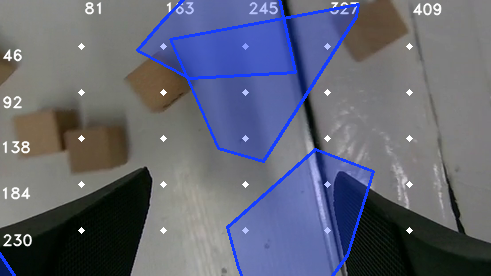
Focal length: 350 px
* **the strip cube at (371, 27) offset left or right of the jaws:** Right by 0.08 metres.
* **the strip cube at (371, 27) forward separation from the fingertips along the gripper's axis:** 0.12 metres.
